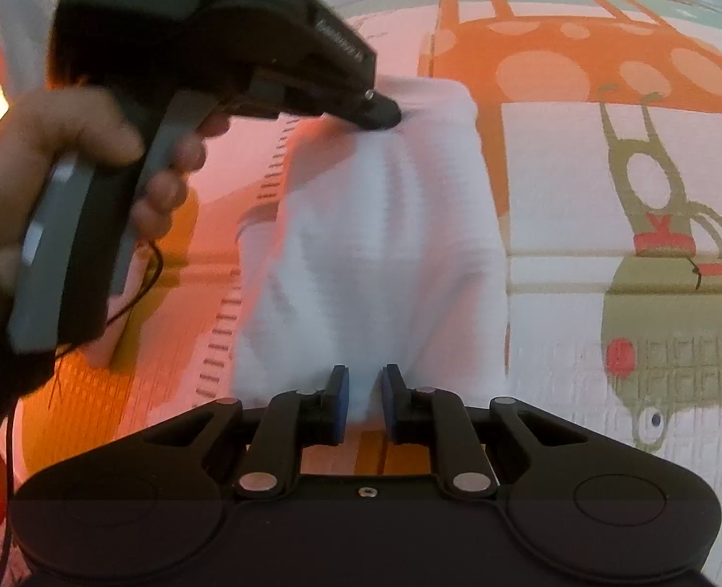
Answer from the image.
Need depth of the mat @ <565, 176> from the camera. In metres, please. Digits only.
=> 0.189
What distance separates the garment @ <380, 225> from the camera in metres? Digits only.
=> 0.158
Camera-to-point at <461, 43> range in metres? Digits only.
=> 0.278
